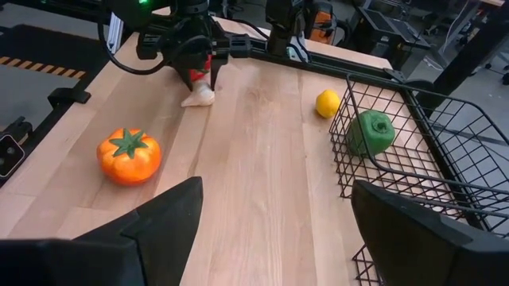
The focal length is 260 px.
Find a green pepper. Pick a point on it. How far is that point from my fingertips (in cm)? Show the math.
Where the fingertips would meet: at (280, 188), depth ≈ 10.9 cm
Green pepper: at (371, 132), depth ≈ 45.7 cm
Ahead = object depth − fingertip depth = 45.7 − 10.9 = 34.8 cm
Right of the fingertips ≈ 19.6 cm
Down from the fingertips ≈ -4.1 cm
Straight-line distance = √(ahead² + right² + down²) = √(34.8² + 19.6² + (-4.1)²) = 40.1 cm
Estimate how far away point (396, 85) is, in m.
0.681
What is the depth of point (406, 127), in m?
0.612
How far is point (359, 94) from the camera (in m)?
0.665
